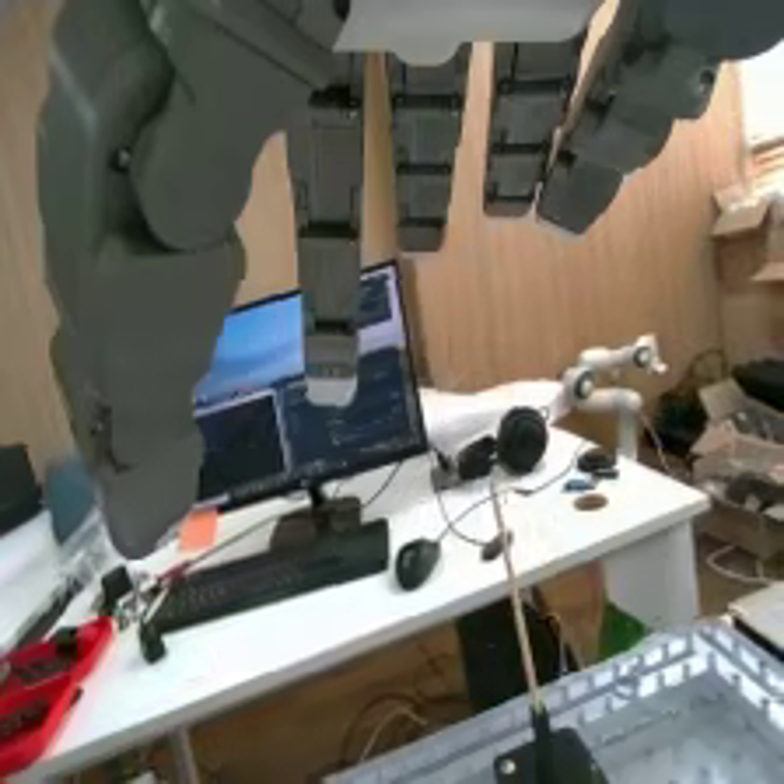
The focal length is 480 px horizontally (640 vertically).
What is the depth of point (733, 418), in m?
2.37
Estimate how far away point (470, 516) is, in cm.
92.8
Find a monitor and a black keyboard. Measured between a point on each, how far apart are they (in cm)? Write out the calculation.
Monitor: pixel (264, 435), depth: about 104.0 cm
Black keyboard: pixel (337, 558), depth: about 88.1 cm
Offset in the image plane: about 23.9 cm
Depth offset = 104.0 - 88.1 = 15.9 cm
Straight-line distance = sqrt(offset in the image plane^2 + depth offset^2) = sqrt(23.9^2 + 15.9^2) = 28.7 cm
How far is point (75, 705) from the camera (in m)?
0.72
